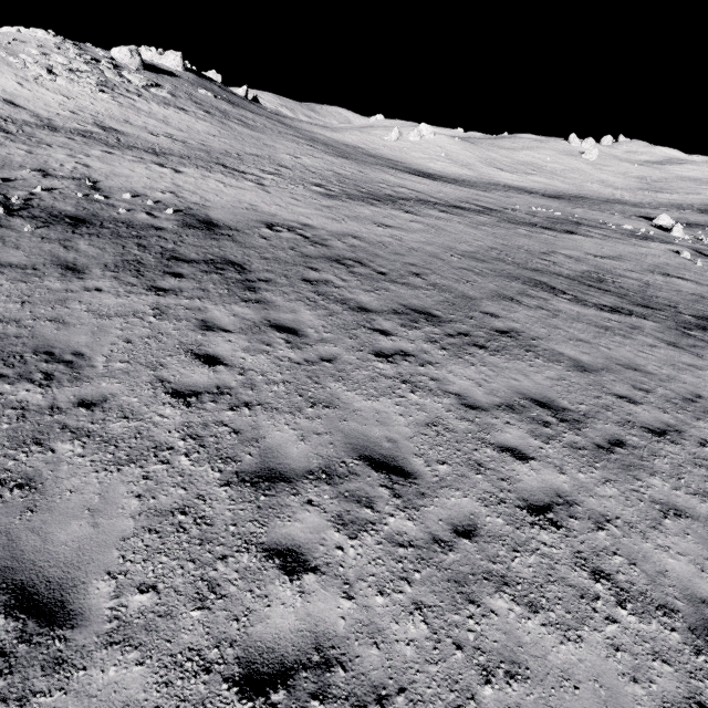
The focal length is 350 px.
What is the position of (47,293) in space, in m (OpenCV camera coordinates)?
(-6.76, -1.33, 7.80)

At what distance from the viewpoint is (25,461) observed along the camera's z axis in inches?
178

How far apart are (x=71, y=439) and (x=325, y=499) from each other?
361cm

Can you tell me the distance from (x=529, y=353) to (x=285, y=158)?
29.4 meters

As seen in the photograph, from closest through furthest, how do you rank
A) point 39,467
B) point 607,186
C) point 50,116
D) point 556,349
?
1. point 39,467
2. point 556,349
3. point 50,116
4. point 607,186

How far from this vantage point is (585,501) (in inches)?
215

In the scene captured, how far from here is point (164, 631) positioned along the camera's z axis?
132 inches

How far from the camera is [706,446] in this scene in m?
7.16

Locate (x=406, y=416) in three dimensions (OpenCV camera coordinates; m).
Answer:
(0.95, 1.13, 6.42)

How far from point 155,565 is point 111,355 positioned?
4.19 metres

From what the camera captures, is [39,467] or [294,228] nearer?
[39,467]

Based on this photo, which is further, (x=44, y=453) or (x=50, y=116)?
(x=50, y=116)

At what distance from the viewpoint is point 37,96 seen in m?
26.9

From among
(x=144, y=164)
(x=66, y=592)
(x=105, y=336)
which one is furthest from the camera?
(x=144, y=164)

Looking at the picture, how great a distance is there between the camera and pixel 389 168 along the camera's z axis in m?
40.4

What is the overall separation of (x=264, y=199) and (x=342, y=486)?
1756 centimetres

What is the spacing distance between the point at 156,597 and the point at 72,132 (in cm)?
3007

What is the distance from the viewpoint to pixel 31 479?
4.34 meters

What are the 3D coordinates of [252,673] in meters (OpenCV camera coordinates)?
(-0.92, 2.89, 3.21)

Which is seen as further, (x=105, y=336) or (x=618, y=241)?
(x=618, y=241)

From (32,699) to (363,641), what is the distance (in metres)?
2.77

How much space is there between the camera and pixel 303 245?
13.5m

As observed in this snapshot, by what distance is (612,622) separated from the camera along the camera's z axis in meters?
4.07
